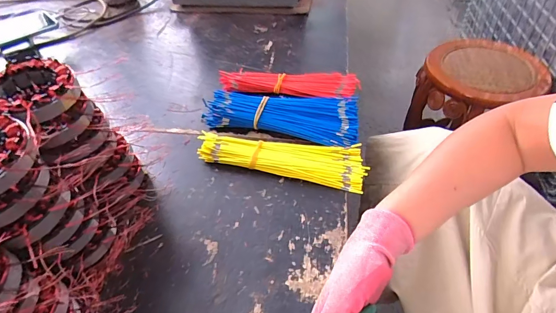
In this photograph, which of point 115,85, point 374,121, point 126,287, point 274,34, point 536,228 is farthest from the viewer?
point 374,121

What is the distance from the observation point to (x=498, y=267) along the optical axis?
0.454 m

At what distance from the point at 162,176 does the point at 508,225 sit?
1.564 feet

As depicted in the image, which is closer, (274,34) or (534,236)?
(534,236)

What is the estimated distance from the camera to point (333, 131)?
1.784ft

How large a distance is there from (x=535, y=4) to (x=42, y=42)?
130.9 centimetres

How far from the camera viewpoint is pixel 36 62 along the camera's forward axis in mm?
395

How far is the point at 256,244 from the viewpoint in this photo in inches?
17.46

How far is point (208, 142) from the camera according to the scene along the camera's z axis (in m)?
0.535

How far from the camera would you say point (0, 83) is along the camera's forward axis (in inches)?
14.86

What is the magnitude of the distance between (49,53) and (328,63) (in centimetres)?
61.1

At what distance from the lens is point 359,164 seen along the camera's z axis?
0.506 meters

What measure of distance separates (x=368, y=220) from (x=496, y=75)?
83.7cm

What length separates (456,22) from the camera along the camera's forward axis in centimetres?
188.0

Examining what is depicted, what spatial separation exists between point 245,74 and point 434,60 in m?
0.612

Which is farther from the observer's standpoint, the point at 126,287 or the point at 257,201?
the point at 257,201

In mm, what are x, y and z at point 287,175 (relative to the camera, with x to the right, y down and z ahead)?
(14, 26, 504)

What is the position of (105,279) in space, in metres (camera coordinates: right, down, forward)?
(-0.203, 0.146, 0.429)

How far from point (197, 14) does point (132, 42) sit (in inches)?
7.01

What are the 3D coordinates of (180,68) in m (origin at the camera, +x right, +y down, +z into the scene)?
(-0.193, -0.174, 0.718)

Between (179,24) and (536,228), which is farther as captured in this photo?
(179,24)

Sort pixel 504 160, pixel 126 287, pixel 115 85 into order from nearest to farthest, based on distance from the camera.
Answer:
pixel 504 160 → pixel 126 287 → pixel 115 85

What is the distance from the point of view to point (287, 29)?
819 millimetres
